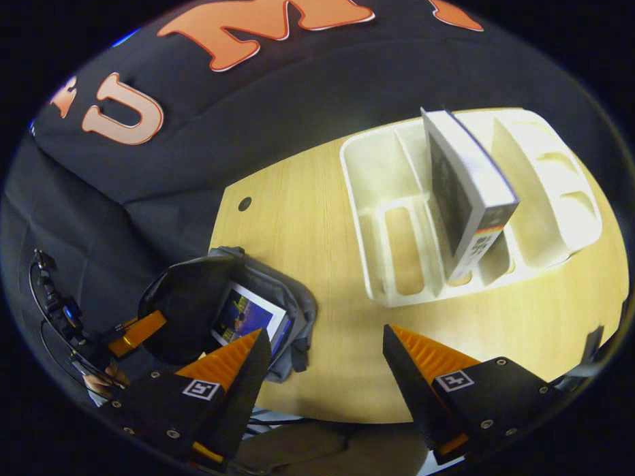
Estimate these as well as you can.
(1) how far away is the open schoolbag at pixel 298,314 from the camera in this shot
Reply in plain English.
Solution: It's about 0.358 m away.
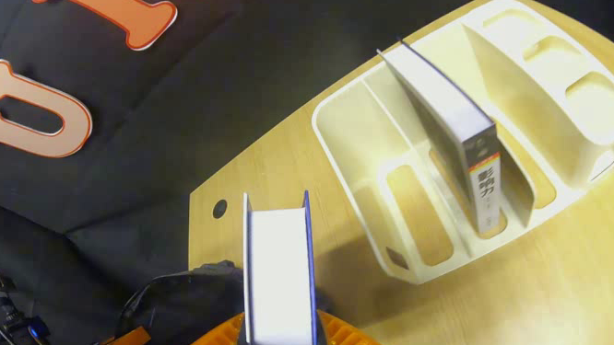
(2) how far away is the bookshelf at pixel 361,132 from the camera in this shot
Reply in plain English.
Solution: It's about 0.411 m away.
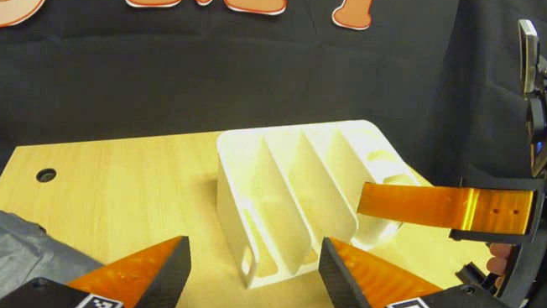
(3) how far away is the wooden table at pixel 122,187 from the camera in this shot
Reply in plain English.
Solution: It's about 0.533 m away.
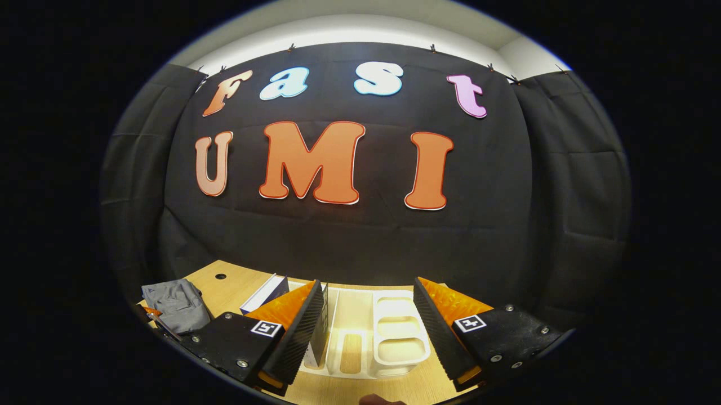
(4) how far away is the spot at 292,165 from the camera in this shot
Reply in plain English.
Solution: It's about 0.564 m away.
